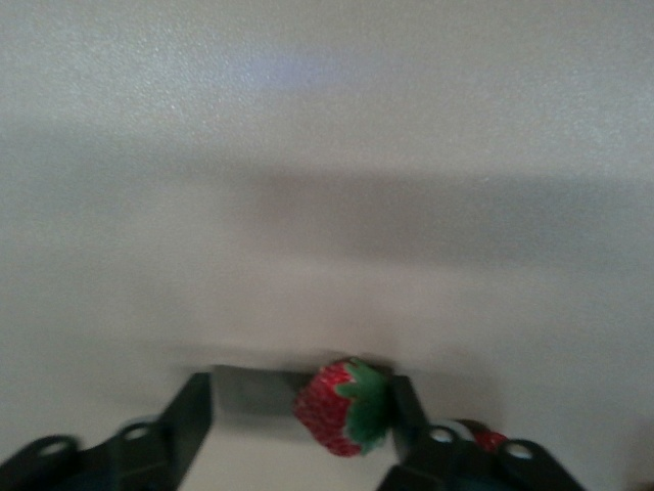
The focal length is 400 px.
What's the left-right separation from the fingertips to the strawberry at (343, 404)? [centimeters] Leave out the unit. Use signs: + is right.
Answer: 1.5
